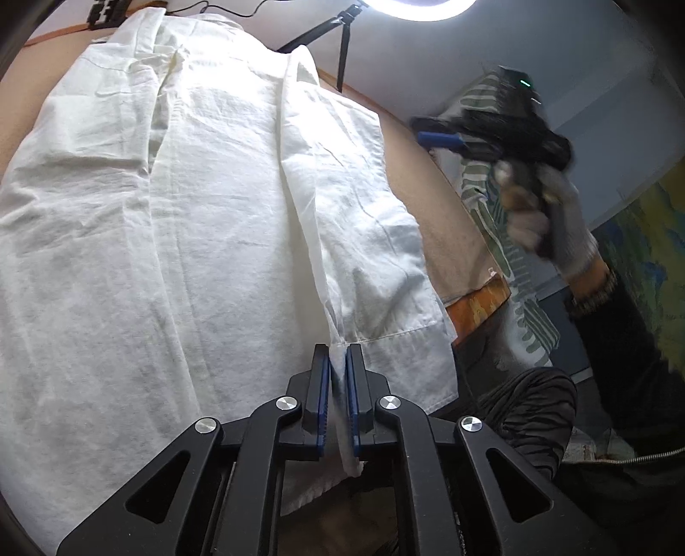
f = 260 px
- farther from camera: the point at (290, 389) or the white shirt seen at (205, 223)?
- the white shirt seen at (205, 223)
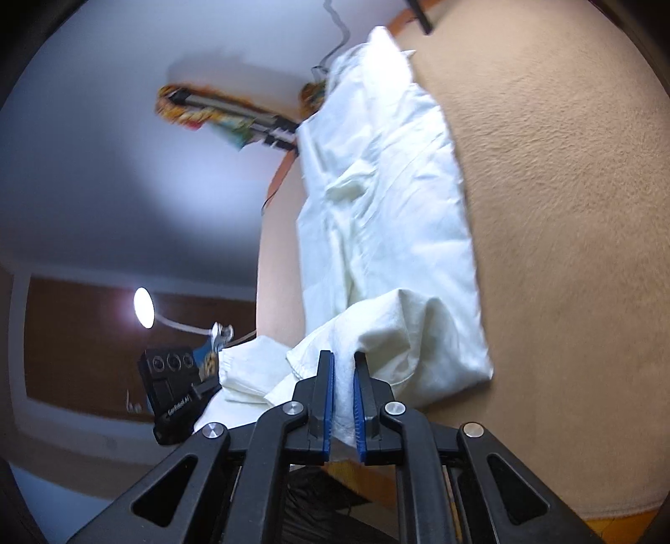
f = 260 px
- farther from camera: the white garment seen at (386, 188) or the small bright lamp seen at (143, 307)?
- the small bright lamp
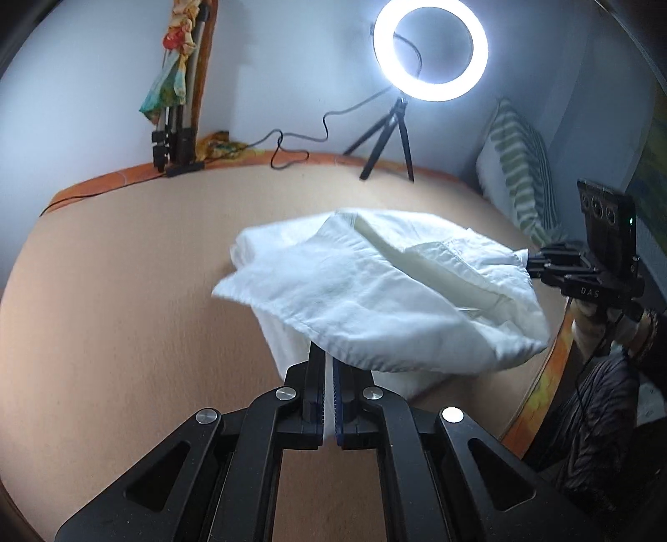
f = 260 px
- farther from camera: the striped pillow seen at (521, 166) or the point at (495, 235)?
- the striped pillow seen at (521, 166)
